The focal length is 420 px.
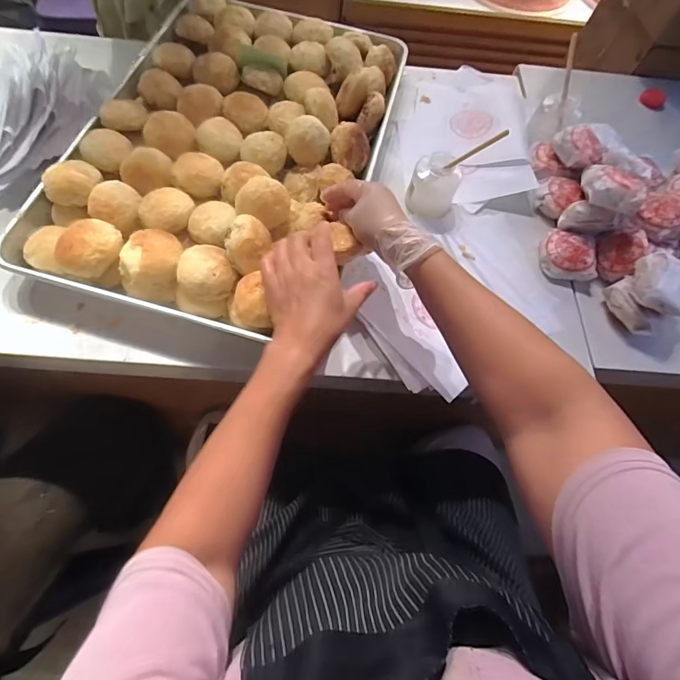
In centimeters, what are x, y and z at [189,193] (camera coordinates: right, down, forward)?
(-19.1, -18.6, 50.2)

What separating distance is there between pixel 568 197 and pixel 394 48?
37.3cm

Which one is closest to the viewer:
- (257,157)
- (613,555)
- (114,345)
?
(613,555)

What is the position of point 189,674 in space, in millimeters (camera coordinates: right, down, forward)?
(-89, 193, 248)

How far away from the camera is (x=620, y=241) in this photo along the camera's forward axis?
1.845 ft

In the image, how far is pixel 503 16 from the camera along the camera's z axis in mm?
1370

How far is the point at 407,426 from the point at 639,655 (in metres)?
0.49

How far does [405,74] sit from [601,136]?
1.091ft

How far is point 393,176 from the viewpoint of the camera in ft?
2.06

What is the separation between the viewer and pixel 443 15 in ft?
4.67

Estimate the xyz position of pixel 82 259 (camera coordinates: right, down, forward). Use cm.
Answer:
(-28.8, -9.1, 44.0)

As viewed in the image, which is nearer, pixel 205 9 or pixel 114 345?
pixel 114 345

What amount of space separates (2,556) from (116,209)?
1.493 feet

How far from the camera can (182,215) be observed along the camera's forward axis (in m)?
0.48

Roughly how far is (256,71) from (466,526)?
0.69 m

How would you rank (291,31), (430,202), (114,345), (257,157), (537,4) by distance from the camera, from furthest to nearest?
(537,4)
(291,31)
(430,202)
(257,157)
(114,345)

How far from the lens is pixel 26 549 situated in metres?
0.53

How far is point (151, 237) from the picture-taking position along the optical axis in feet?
1.48

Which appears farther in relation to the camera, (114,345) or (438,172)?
(438,172)

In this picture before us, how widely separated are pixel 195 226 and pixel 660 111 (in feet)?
2.71

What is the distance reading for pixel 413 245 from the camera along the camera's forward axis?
1.326 ft

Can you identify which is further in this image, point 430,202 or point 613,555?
point 430,202

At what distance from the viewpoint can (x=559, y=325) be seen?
56.2 centimetres
